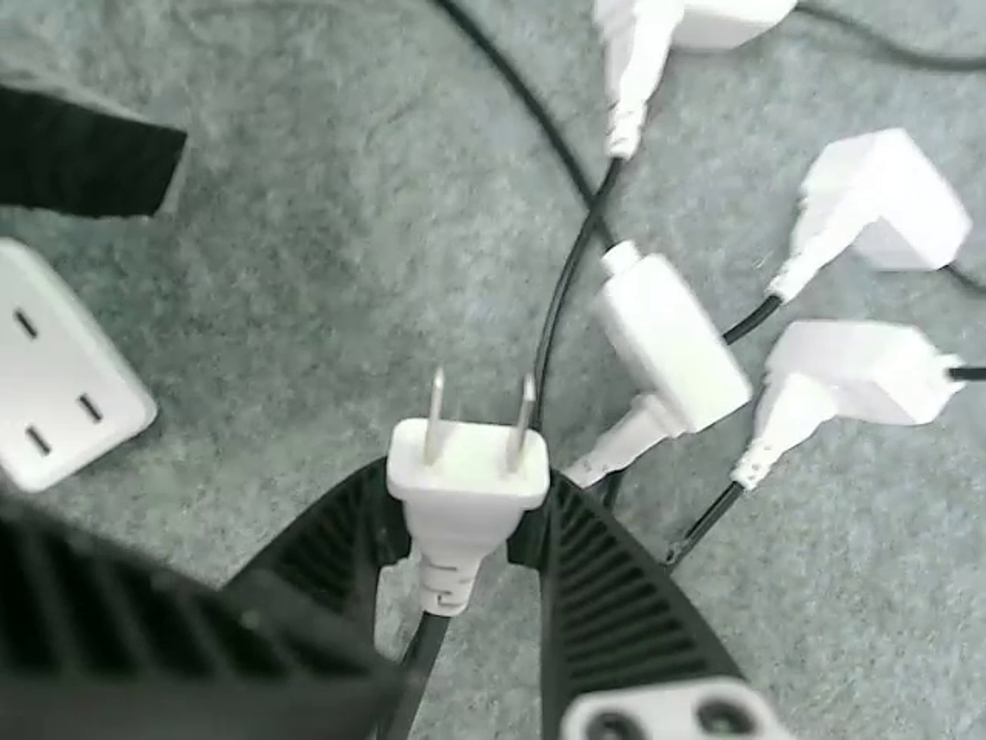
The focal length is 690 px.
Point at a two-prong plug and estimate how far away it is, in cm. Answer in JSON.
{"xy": [466, 464], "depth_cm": 10.9}
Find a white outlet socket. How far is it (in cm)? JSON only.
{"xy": [62, 387], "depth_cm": 15.3}
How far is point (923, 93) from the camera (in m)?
0.25
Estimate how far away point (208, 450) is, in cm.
18.2
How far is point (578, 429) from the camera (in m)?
0.21
